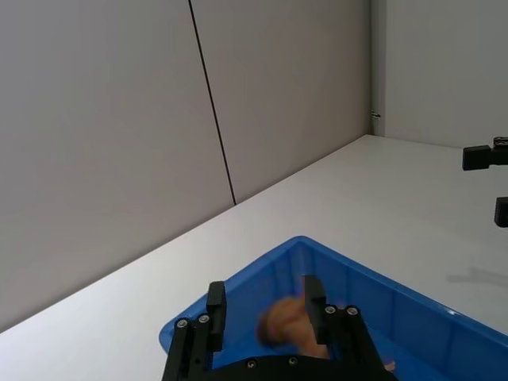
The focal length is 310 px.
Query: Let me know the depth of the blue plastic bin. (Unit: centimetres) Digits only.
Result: 25.4
